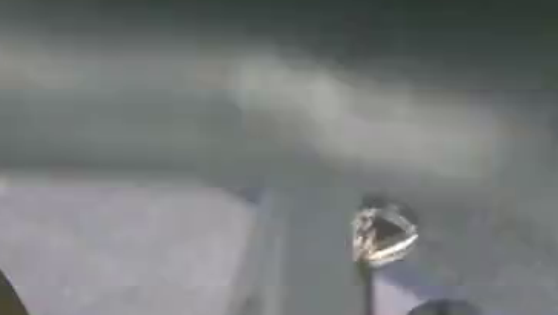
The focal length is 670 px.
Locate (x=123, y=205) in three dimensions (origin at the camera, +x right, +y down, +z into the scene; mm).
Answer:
(-450, 150, 2102)

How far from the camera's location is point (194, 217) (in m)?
2.122

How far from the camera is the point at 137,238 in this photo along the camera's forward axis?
7.396ft

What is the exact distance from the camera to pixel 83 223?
2.200 meters

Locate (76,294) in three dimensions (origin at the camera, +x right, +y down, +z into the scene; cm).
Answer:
(-73.3, 51.2, 258.3)

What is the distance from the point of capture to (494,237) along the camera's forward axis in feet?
6.548

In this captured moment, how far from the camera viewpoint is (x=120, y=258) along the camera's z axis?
2.356 meters

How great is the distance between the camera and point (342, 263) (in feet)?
4.604

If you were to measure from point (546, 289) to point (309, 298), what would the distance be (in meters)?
1.286

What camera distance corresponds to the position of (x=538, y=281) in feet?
7.181

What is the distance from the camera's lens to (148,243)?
227.2 centimetres

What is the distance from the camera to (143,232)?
2217 millimetres

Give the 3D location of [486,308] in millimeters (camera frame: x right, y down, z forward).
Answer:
(778, 565, 2383)
